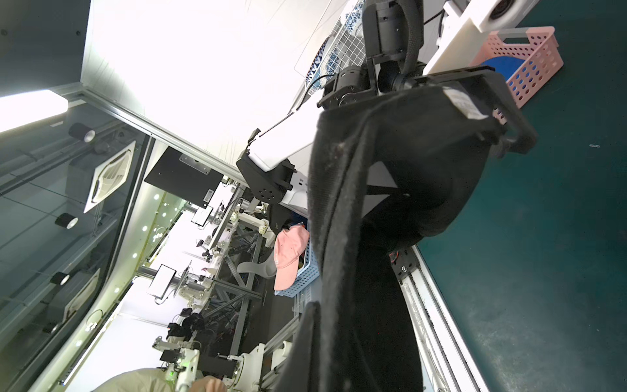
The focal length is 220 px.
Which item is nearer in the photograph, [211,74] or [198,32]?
[198,32]

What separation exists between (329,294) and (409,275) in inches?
20.64

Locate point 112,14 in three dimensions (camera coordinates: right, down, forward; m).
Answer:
(-0.515, -0.404, 0.541)

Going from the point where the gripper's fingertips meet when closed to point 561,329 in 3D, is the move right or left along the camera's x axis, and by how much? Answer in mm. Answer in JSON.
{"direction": "right", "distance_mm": 326}

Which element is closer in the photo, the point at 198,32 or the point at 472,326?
the point at 472,326

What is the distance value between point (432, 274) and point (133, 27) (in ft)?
3.003

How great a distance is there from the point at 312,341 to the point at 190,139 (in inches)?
31.15

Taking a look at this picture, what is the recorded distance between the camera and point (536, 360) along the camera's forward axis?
304 mm

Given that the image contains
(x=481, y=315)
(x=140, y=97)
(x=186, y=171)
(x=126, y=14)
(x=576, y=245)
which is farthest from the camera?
(x=186, y=171)

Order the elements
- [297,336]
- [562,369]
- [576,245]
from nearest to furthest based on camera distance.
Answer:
[297,336]
[562,369]
[576,245]

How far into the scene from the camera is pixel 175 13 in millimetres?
548

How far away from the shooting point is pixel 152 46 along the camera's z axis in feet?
1.902

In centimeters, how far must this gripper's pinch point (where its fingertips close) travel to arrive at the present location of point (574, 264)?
42.9

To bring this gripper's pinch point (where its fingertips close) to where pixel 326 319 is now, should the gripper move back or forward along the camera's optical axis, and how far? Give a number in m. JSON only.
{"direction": "back", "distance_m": 0.024}

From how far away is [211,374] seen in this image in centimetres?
85.5

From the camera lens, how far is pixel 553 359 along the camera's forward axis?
0.293 metres

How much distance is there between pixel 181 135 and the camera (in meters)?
0.705

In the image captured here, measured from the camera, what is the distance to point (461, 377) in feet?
1.184

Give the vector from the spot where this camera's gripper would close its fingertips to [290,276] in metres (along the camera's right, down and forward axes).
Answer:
(-0.117, 0.258, 0.751)

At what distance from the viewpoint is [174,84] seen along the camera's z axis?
628 millimetres

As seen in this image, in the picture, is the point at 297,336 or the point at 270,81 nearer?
the point at 297,336

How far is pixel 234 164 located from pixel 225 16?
1.278 feet

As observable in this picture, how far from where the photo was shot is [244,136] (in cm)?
71.6

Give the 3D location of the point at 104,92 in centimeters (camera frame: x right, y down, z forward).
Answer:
(-62.1, -26.0, 62.7)

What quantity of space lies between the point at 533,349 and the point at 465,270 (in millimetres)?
139

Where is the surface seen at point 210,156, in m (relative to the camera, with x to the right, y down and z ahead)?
(-0.374, -0.108, 0.743)

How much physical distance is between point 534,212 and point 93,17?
1043 mm
